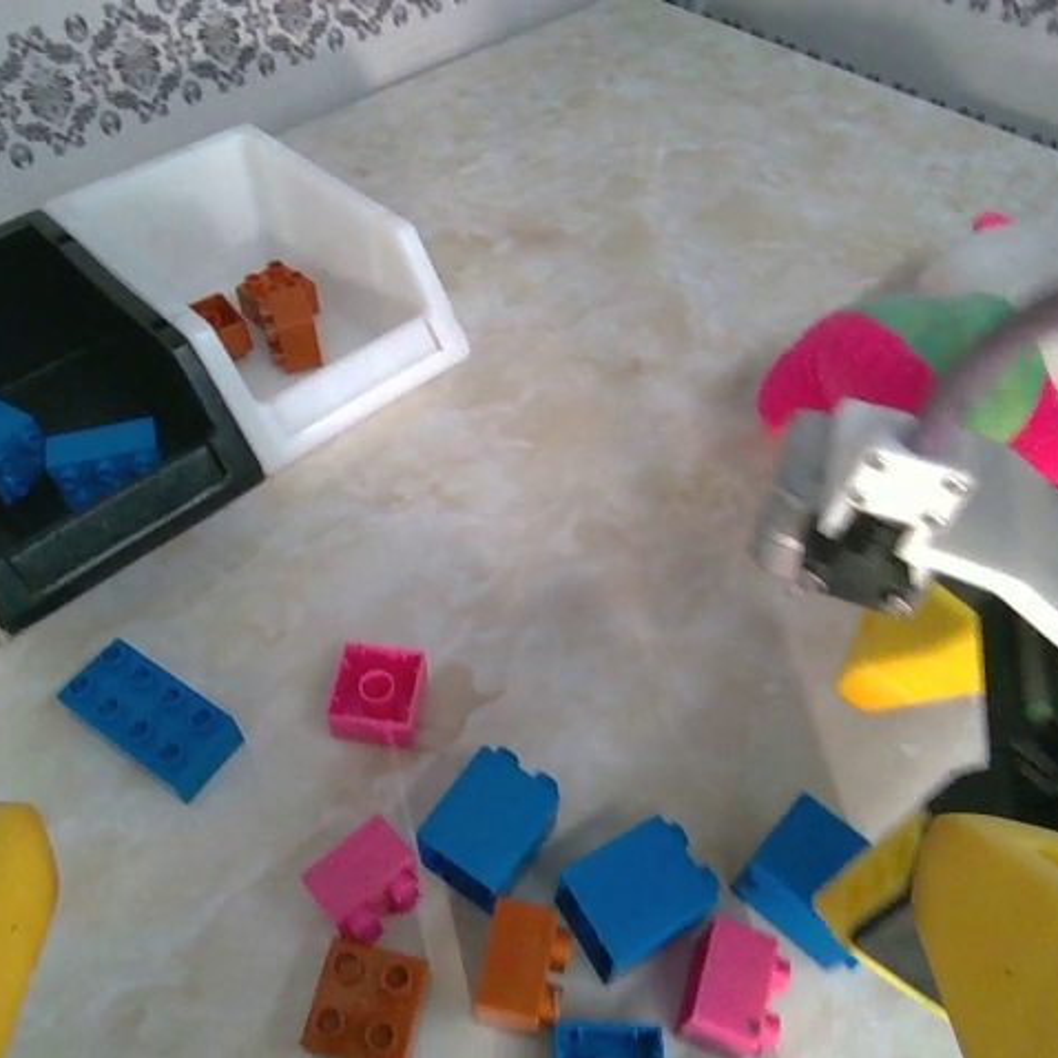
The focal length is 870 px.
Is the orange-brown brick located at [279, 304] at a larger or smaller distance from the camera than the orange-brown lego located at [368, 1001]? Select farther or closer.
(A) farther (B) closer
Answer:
(A)
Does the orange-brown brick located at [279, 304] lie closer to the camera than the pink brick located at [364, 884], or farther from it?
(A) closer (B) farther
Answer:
(B)
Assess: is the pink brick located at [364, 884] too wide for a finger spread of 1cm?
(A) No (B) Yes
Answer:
(B)
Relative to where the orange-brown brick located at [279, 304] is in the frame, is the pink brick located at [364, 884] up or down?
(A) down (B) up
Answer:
(A)
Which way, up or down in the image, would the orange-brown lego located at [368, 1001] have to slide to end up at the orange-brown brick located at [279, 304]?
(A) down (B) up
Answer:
(B)
